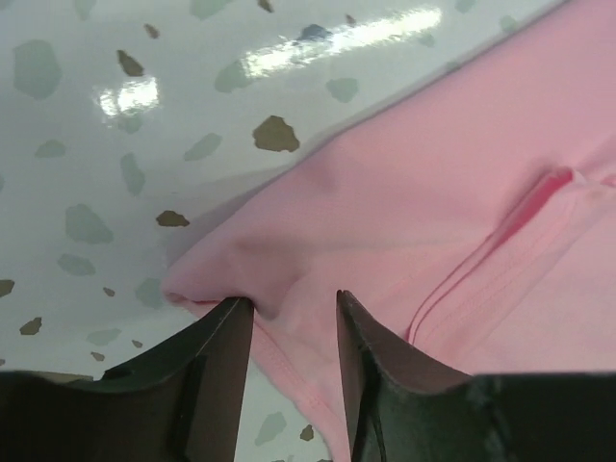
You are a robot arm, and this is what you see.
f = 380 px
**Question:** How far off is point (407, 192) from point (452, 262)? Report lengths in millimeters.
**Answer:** 53

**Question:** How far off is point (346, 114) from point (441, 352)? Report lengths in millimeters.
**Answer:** 149

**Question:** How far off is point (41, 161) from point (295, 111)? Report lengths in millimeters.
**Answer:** 97

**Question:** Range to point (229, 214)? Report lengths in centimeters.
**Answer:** 16.3

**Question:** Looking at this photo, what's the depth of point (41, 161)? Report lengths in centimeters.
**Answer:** 13.7

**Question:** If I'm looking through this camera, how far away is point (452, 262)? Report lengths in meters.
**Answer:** 0.202

